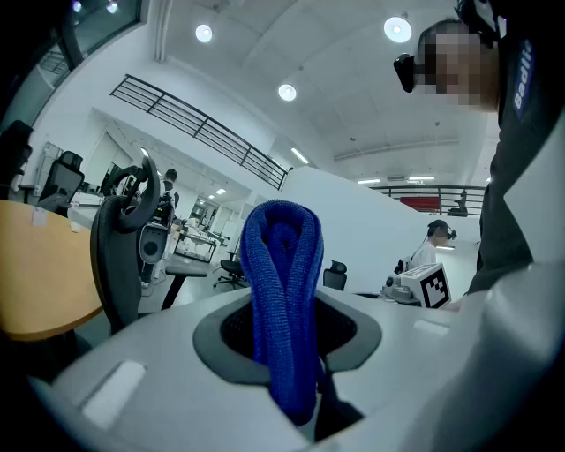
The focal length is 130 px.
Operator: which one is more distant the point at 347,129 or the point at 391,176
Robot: point at 391,176
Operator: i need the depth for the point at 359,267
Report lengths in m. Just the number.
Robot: 1.91
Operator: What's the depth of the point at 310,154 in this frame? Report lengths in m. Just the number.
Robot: 5.15
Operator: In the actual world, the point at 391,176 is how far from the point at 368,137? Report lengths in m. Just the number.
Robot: 2.46
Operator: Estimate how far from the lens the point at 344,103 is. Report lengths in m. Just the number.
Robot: 3.26
